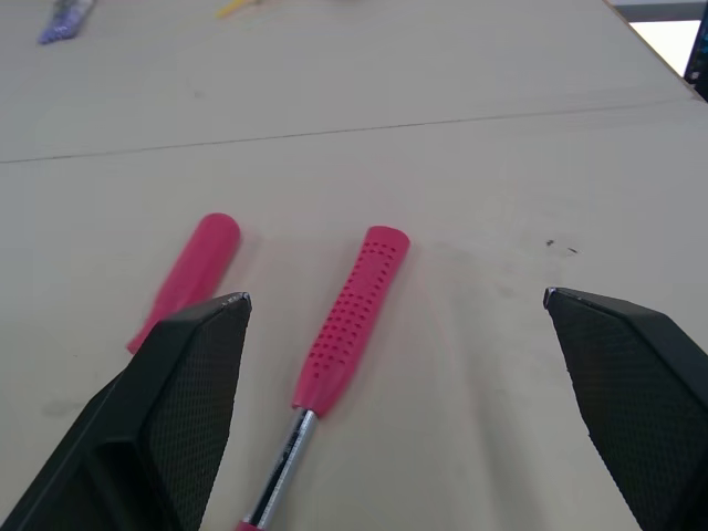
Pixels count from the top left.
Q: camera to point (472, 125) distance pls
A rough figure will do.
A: 12 in
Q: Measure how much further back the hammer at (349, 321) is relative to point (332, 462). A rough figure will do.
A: 1 in
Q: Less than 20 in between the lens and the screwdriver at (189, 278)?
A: Yes
